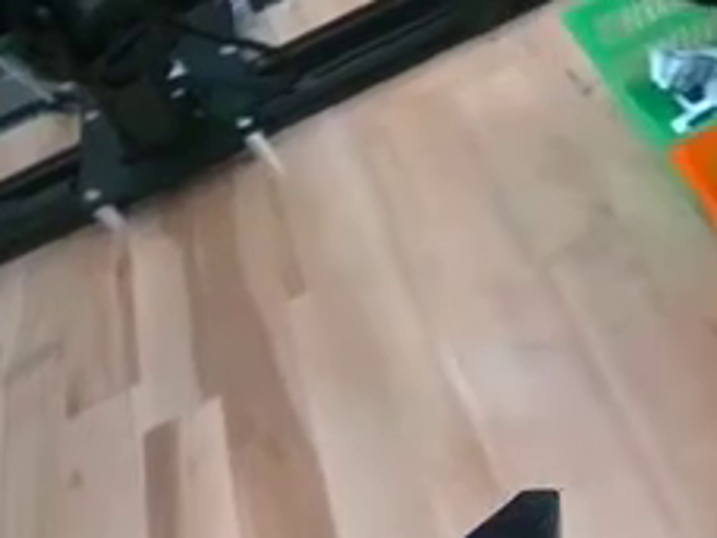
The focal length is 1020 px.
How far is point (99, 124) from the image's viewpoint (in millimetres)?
773

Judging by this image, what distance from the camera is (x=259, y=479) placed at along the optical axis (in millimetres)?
493

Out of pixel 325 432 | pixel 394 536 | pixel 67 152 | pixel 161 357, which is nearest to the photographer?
pixel 394 536

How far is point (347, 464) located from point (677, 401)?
0.506ft

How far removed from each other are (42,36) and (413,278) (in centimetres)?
26.8

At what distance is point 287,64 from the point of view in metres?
0.750

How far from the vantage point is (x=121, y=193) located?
711 mm

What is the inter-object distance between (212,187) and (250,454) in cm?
24.4

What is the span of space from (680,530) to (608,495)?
36 millimetres

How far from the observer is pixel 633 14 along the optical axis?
1.840ft

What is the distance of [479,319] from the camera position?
50.3 cm

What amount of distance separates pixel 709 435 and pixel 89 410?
34.2cm

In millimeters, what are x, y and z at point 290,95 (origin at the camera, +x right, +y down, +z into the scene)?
(-40, -114, 718)

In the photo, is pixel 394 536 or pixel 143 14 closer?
pixel 394 536

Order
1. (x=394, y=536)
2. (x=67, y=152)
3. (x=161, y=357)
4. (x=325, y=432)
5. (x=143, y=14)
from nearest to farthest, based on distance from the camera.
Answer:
(x=394, y=536)
(x=325, y=432)
(x=161, y=357)
(x=143, y=14)
(x=67, y=152)

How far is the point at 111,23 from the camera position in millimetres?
648

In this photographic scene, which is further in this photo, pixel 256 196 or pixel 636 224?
pixel 256 196

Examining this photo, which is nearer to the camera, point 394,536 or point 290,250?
point 394,536

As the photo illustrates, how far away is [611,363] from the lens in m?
0.443

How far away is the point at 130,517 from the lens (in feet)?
1.685

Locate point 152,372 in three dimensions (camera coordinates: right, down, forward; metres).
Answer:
(-0.107, 0.057, 0.589)

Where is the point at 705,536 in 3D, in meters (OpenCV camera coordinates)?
(0.130, 0.101, 0.362)

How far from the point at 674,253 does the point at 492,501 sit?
15.3 cm
